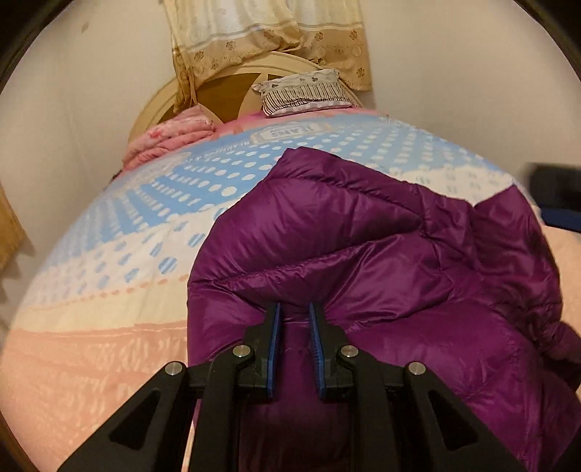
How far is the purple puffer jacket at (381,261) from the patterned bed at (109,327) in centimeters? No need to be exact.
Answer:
30 cm
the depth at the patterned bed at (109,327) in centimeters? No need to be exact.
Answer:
19 cm
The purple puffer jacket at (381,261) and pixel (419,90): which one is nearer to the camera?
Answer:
the purple puffer jacket at (381,261)
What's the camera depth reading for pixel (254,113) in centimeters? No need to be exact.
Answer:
123 cm
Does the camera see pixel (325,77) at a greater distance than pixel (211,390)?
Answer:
yep
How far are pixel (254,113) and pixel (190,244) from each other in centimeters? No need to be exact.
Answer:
129 cm
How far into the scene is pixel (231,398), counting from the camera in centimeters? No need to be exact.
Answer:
5 cm
